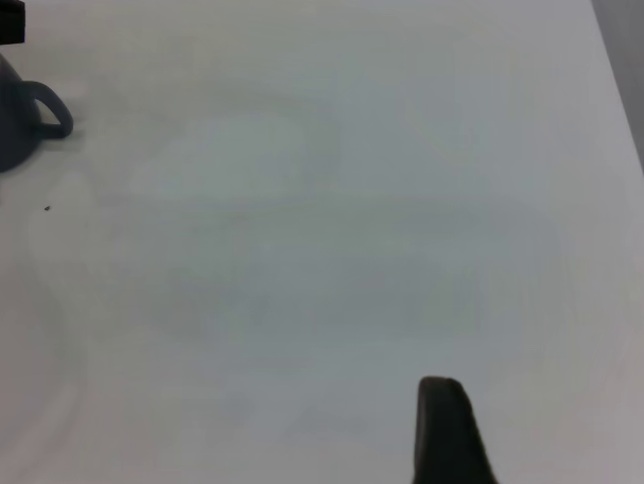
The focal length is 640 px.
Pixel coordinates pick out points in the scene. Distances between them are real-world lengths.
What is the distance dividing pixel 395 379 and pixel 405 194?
165 mm

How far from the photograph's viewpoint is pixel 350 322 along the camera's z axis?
1.639 feet

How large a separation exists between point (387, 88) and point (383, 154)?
0.078 m

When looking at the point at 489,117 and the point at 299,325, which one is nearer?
the point at 299,325

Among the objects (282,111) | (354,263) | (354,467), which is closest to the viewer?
(354,467)

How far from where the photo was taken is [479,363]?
0.487 metres

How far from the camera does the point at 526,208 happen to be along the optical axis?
21.86 inches

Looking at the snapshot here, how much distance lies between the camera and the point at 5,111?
527mm

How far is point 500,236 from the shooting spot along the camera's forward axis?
0.541m

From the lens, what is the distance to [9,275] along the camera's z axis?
1.679ft

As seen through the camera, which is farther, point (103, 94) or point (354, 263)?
point (103, 94)

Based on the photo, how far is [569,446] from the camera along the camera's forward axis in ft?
1.507

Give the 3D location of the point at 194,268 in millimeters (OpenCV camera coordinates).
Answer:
(-103, 21, 519)

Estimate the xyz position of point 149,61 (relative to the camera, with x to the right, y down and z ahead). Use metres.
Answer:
(-0.167, -0.175, 0.626)

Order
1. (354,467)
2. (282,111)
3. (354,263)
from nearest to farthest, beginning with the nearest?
1. (354,467)
2. (354,263)
3. (282,111)

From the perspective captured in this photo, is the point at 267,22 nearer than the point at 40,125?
No

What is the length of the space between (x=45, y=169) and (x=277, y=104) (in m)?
0.214

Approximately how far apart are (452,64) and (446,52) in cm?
1.6

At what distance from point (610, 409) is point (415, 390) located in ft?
0.460

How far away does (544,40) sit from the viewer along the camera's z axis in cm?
65.2

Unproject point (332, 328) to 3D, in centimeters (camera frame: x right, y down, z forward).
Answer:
(0.8, 6.7, 49.7)

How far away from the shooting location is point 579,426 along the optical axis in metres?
0.466

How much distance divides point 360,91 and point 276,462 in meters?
0.345
